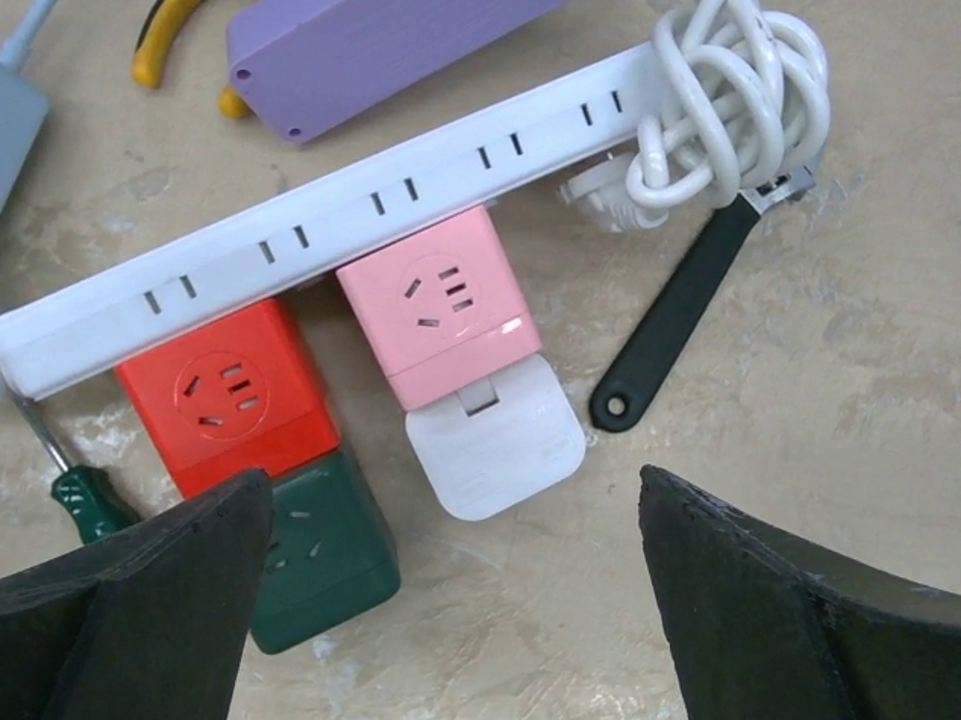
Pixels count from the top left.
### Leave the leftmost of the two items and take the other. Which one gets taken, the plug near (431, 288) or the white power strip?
the plug

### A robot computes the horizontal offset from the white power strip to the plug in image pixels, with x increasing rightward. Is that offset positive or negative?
positive

